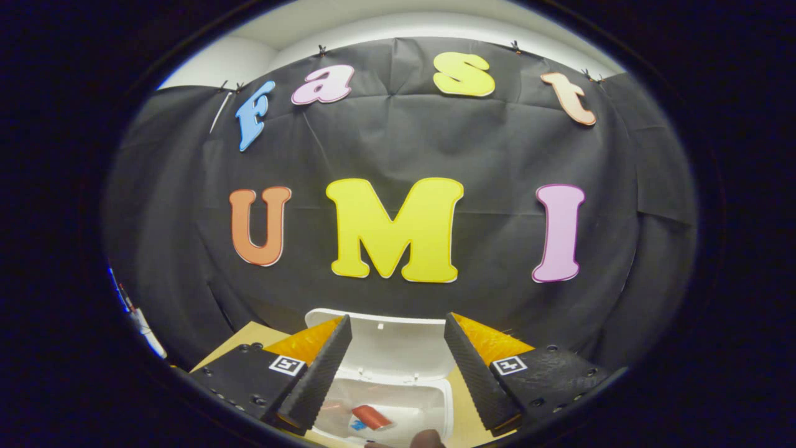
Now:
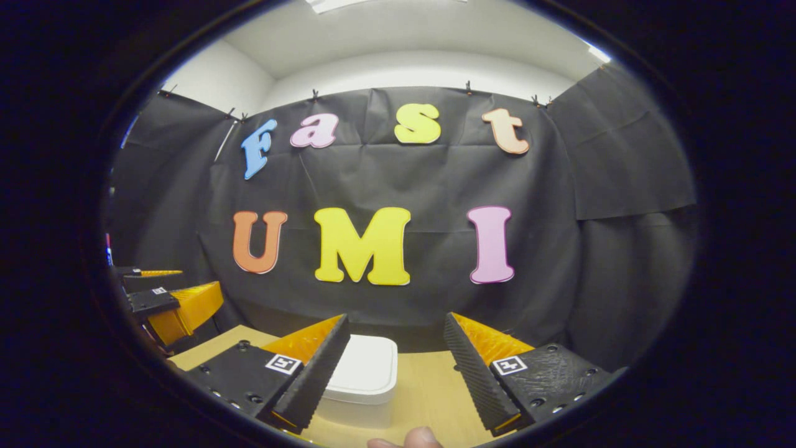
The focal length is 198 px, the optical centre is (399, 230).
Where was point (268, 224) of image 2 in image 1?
[269, 203]
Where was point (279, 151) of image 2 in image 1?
[279, 113]
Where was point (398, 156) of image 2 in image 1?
[440, 110]
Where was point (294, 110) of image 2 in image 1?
[296, 68]
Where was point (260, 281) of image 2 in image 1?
[266, 275]
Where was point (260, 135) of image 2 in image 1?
[255, 100]
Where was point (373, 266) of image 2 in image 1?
[410, 257]
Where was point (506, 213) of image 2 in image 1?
[580, 195]
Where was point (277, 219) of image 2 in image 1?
[278, 197]
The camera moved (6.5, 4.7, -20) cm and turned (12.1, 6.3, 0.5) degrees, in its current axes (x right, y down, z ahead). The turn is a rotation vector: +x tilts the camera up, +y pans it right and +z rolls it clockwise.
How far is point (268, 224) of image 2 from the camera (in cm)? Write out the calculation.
Same point in image 1: (269, 203)
Lens distortion: too large to triangulate
Estimated depth ~ 70.0 cm
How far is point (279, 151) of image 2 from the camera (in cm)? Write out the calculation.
Same point in image 1: (279, 113)
Lens distortion: too large to triangulate
Estimated depth ~ 74.9 cm
